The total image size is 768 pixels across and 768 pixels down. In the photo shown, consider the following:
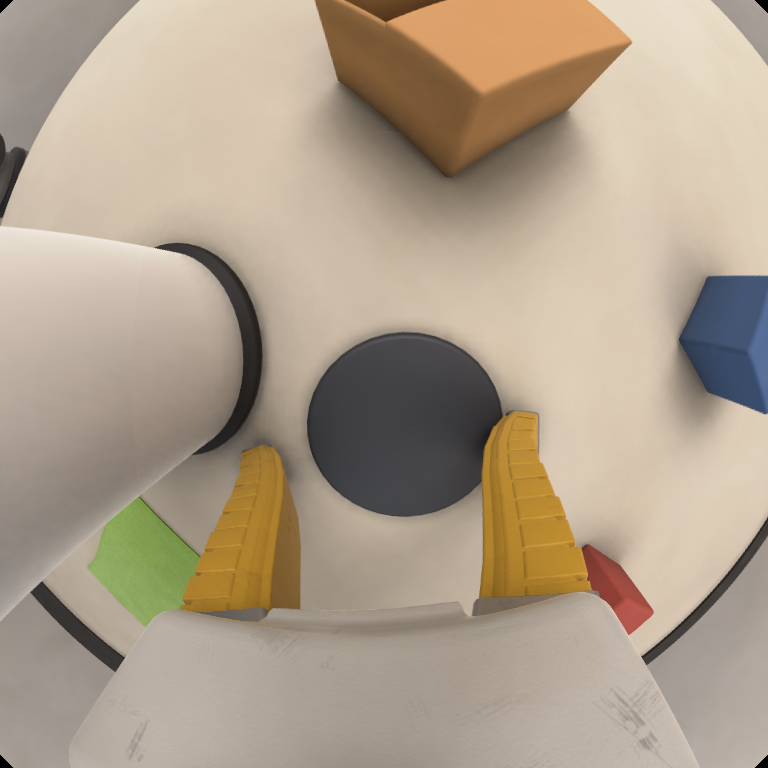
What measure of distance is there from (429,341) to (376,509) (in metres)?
0.093

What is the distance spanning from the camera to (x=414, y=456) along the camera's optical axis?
157mm

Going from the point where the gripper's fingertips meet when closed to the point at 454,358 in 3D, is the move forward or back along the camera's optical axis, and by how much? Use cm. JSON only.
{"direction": "back", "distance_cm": 1.9}

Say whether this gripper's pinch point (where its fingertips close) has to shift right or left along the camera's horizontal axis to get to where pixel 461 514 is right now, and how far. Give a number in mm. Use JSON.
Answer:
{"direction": "right", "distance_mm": 42}

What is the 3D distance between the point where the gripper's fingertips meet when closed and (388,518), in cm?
4.2

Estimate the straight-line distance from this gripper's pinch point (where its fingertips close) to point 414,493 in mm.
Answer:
25

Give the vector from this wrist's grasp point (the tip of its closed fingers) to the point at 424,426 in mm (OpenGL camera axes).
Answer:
(17, 16, 11)

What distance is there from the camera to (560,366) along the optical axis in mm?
150

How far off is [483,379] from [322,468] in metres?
0.092

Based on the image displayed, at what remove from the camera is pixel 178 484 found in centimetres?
17.6

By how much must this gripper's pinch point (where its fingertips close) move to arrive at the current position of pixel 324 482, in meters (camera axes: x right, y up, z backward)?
(-0.035, -0.018, -0.005)

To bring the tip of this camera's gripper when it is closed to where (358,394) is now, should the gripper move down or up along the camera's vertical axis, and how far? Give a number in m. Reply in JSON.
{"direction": "up", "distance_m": 0.031}

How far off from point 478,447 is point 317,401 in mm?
83

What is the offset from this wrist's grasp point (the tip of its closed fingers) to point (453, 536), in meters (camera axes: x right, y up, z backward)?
(0.039, -0.055, -0.011)

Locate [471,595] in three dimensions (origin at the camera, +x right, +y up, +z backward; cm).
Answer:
(6.2, -15.0, -18.8)

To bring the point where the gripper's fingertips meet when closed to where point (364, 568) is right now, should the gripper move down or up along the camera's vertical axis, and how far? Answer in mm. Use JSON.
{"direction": "down", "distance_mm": 82}

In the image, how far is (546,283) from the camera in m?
0.141

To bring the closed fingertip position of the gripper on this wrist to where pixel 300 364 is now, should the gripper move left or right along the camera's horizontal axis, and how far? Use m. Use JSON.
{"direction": "left", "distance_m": 0.044}

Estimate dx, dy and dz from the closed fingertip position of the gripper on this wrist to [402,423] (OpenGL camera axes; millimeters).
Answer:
(6, 17, 11)

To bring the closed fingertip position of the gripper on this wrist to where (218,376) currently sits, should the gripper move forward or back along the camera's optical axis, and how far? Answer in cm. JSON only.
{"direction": "back", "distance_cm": 4.4}
